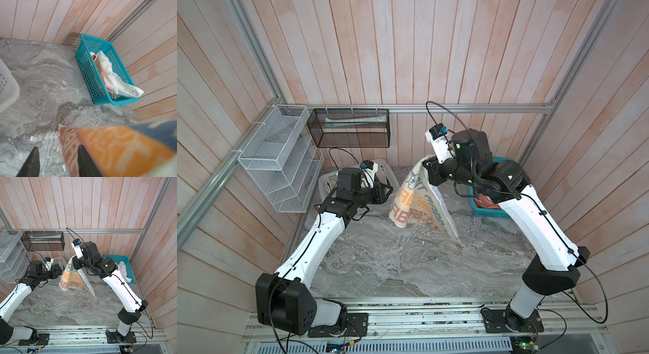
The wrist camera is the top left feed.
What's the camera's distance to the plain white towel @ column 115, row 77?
0.589m
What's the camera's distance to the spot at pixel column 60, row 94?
0.447m
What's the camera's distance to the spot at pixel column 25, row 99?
0.338m
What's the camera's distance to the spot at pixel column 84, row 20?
0.564m
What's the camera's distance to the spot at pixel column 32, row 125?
0.322m
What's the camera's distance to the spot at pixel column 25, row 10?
0.354m
